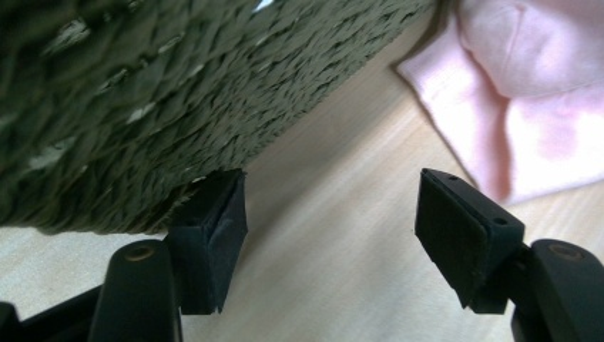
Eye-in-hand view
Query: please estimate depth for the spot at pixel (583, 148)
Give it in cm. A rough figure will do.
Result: 15 cm
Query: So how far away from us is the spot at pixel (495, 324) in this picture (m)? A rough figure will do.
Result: 0.13 m
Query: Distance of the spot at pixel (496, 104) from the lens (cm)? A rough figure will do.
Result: 14 cm
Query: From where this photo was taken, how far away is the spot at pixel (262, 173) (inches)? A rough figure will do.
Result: 5 in
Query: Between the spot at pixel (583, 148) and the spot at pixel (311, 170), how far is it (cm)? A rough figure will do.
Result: 14 cm
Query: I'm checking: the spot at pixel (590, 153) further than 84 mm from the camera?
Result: yep
